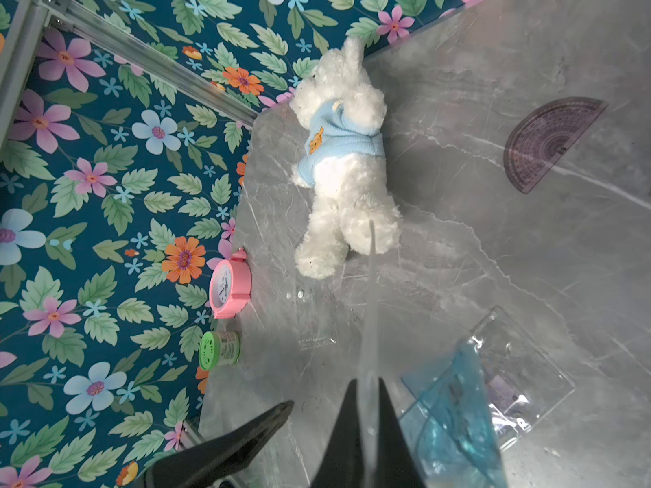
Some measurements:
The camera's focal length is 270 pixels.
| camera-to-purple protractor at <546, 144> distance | 11.0 in. |
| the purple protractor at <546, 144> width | 2.2 in. |
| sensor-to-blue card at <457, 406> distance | 11.3 in. |
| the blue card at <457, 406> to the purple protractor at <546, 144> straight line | 10.6 in. |
